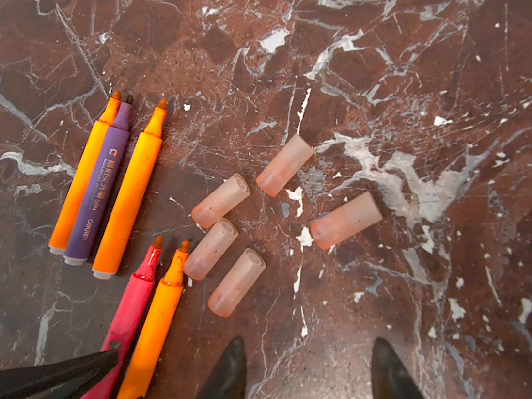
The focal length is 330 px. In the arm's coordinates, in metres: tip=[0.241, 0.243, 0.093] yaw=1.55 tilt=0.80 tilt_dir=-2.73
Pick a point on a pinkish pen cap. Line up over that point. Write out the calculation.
Pinkish pen cap: at (220, 237)
Going straight down, the gripper lands at: (363, 308)
Offset right in the image ~ -0.082 m
Offset up in the image ~ 0.035 m
Image right, in the arm's axes = (cos(yaw), sin(yaw)) = (cos(1.55), sin(1.55)) = (0.021, 1.000)
Image up, in the arm's axes = (-sin(yaw), cos(yaw)) = (-1.000, 0.021)
Move = offset right * image right + offset up * image up = -0.082 * (0.021, 1.000) + 0.035 * (-1.000, 0.021) = (-0.037, -0.081) m
Target = tip + move = (0.241, 0.243) + (-0.037, -0.081) = (0.204, 0.162) m
Length of the move = sqrt((-0.037)**2 + (-0.081)**2) = 0.089 m
Lined up already (within 0.02 m)? 0.089 >= 0.02, so no
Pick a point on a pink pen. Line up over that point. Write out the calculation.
Pink pen: at (136, 295)
Going straight down, the gripper lands at: (363, 308)
Offset right in the image ~ -0.143 m
Offset up in the image ~ 0.002 m
Image right, in the arm's axes = (cos(yaw), sin(yaw)) = (cos(1.55), sin(1.55)) = (0.021, 1.000)
Image up, in the arm's axes = (-sin(yaw), cos(yaw)) = (-1.000, 0.021)
Move = offset right * image right + offset up * image up = -0.143 * (0.021, 1.000) + 0.002 * (-1.000, 0.021) = (-0.005, -0.143) m
Target = tip + move = (0.241, 0.243) + (-0.005, -0.143) = (0.236, 0.100) m
Length of the move = sqrt((-0.005)**2 + (-0.143)**2) = 0.143 m
Lined up already (within 0.02 m)? 0.143 >= 0.02, so no
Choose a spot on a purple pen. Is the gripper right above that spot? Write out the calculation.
Purple pen: at (78, 249)
Going straight down, the gripper lands at: (363, 308)
Offset right in the image ~ -0.204 m
Offset up in the image ~ 0.030 m
Image right, in the arm's axes = (cos(yaw), sin(yaw)) = (cos(1.55), sin(1.55)) = (0.021, 1.000)
Image up, in the arm's axes = (-sin(yaw), cos(yaw)) = (-1.000, 0.021)
Move = offset right * image right + offset up * image up = -0.204 * (0.021, 1.000) + 0.030 * (-1.000, 0.021) = (-0.034, -0.203) m
Target = tip + move = (0.241, 0.243) + (-0.034, -0.203) = (0.207, 0.040) m
Length of the move = sqrt((-0.034)**2 + (-0.203)**2) = 0.206 m
Lined up (within 0.02 m)? 0.206 >= 0.02, so no
